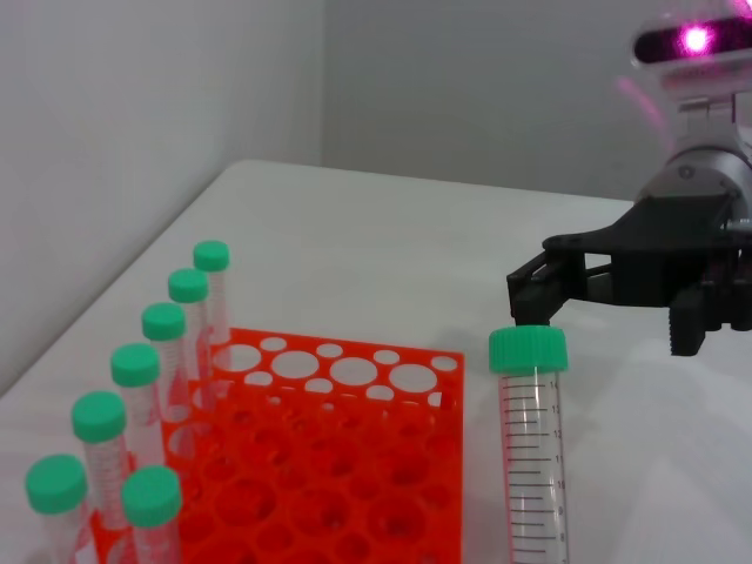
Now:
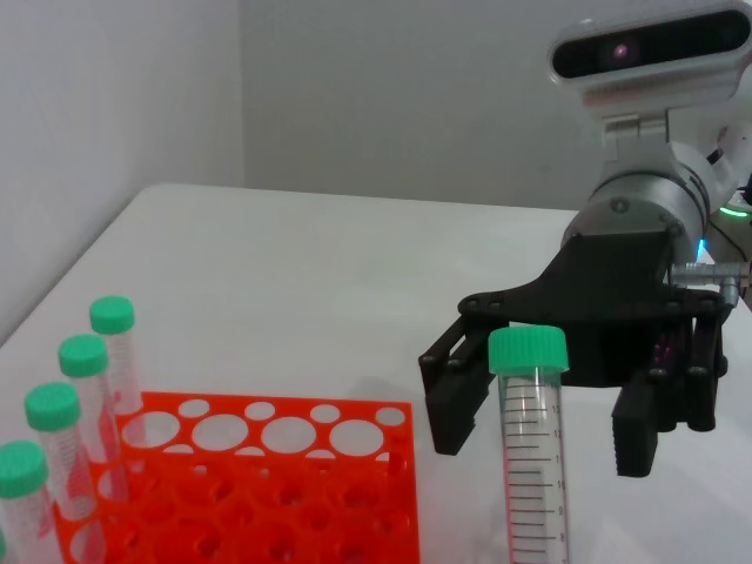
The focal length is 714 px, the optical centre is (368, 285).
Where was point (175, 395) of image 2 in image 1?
[258, 332]
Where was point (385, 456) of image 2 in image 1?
[438, 395]
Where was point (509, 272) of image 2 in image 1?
hidden
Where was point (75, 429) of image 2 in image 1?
[180, 344]
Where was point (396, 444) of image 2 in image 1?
[448, 386]
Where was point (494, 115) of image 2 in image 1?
[568, 108]
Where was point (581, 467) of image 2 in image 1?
[620, 428]
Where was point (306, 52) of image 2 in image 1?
[387, 41]
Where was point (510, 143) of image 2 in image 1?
[583, 136]
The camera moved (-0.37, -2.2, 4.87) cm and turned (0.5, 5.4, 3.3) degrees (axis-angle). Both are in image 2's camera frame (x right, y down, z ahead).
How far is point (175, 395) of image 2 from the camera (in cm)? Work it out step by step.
In image 1: (258, 332)
Lens distortion: small
Corrected for the turn = (258, 332) rotated by (-0.5, -5.4, -3.3) degrees = (191, 348)
Disparity in y = 348 - 395 = -47 px
Pixels from centre = 348 - 285 = 63 px
Depth = (focal length × move down - pixels from centre × move ahead) / disparity = (714 × (-2.2) - 63 × 4.87) / (-47) = (-1570.8 - 306.81) / (-47) = -1877.61 / (-47) = 39.9 cm
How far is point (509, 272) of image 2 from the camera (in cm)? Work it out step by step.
In image 1: hidden, so can't triangulate
Depth ≈ 66.2 cm
